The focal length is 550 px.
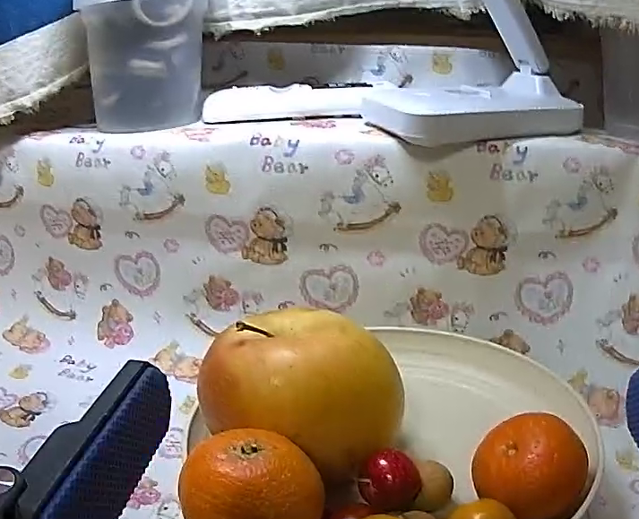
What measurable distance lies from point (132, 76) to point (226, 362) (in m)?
0.214

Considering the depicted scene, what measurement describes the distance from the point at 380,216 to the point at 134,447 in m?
0.239

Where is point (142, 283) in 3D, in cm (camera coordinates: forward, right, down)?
(36.5, -12.1, 1.8)

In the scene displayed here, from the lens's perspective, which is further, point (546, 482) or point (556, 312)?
point (556, 312)

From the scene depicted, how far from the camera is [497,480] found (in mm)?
202

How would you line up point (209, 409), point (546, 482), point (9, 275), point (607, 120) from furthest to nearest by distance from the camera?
point (9, 275)
point (607, 120)
point (209, 409)
point (546, 482)

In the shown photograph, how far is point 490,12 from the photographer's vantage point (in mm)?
317

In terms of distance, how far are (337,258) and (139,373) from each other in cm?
23.2

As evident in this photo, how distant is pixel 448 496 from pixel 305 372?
0.271ft

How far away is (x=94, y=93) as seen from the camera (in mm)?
351

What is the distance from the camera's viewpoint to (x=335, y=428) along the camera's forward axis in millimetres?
208

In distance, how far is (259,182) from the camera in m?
0.324

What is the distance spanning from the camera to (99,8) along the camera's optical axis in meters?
0.313

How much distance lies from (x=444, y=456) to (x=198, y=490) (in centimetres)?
13.5

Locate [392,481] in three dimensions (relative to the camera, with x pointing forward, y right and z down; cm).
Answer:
(20.3, 2.6, 8.8)

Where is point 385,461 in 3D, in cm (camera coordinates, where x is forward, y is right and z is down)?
(20.8, 2.4, 8.1)

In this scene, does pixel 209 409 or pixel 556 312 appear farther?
pixel 556 312

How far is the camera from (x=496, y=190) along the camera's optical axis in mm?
302

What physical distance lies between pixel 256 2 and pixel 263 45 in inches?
2.91

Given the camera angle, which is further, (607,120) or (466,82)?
(466,82)

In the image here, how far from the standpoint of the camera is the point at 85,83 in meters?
0.385

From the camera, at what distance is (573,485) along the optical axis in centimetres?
19.1

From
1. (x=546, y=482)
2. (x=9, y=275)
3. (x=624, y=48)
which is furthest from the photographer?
(x=9, y=275)
